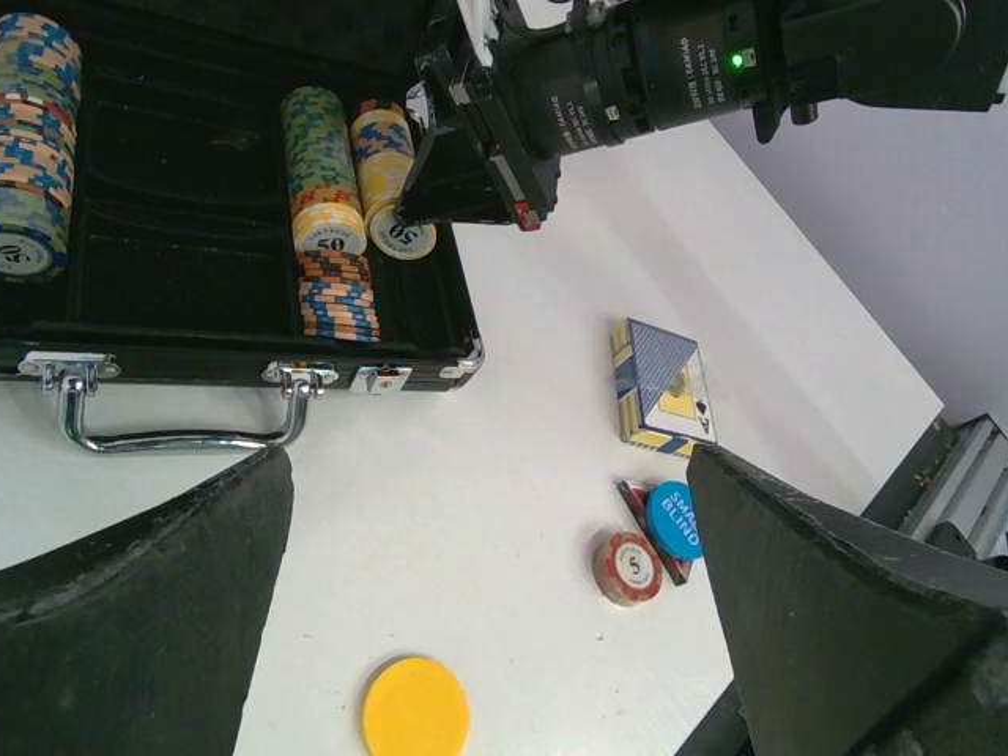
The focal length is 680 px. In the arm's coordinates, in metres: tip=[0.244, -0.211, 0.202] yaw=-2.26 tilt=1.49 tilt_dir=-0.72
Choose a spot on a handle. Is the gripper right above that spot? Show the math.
Handle: pixel (70, 378)
Going straight down, the gripper lands at: (293, 651)
Error right in the image ≈ -0.114 m
Error up in the image ≈ 0.086 m
Image right, in the arm's axes = (cos(yaw), sin(yaw)) = (cos(-2.26), sin(-2.26)) = (-0.636, -0.772)
Image up, in the arm's axes = (-sin(yaw), cos(yaw)) = (0.772, -0.636)
Move = error right * image right + error up * image up = -0.114 * (-0.636, -0.772) + 0.086 * (0.772, -0.636) = (0.139, 0.033) m
Target = tip + move = (0.244, -0.211) + (0.139, 0.033) = (0.383, -0.178) m
Distance to move = sqrt(0.139^2 + 0.033^2) = 0.143 m
Lined up (within 0.02 m)? 0.143 >= 0.02, so no
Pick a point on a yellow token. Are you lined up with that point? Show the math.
Yellow token: pixel (418, 715)
Going straight down, the gripper lands at: (293, 651)
Error right in the image ≈ 0.058 m
Error up in the image ≈ -0.022 m
Image right, in the arm's axes = (cos(yaw), sin(yaw)) = (cos(-2.26), sin(-2.26)) = (-0.636, -0.772)
Image up, in the arm's axes = (-sin(yaw), cos(yaw)) = (0.772, -0.636)
Move = error right * image right + error up * image up = 0.058 * (-0.636, -0.772) + (-0.022) * (0.772, -0.636) = (-0.054, -0.031) m
Target = tip + move = (0.244, -0.211) + (-0.054, -0.031) = (0.190, -0.242) m
Distance to move = sqrt((-0.054)^2 + (-0.031)^2) = 0.062 m
Lined up (within 0.02 m)? 0.062 >= 0.02, so no
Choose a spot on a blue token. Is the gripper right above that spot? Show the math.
Blue token: pixel (673, 523)
Going straight down, the gripper lands at: (293, 651)
Error right in the image ≈ 0.211 m
Error up in the image ≈ 0.093 m
Image right, in the arm's axes = (cos(yaw), sin(yaw)) = (cos(-2.26), sin(-2.26)) = (-0.636, -0.772)
Image up, in the arm's axes = (-sin(yaw), cos(yaw)) = (0.772, -0.636)
Move = error right * image right + error up * image up = 0.211 * (-0.636, -0.772) + 0.093 * (0.772, -0.636) = (-0.062, -0.222) m
Target = tip + move = (0.244, -0.211) + (-0.062, -0.222) = (0.182, -0.433) m
Distance to move = sqrt((-0.062)^2 + (-0.222)^2) = 0.230 m
Lined up (within 0.02 m)? 0.230 >= 0.02, so no
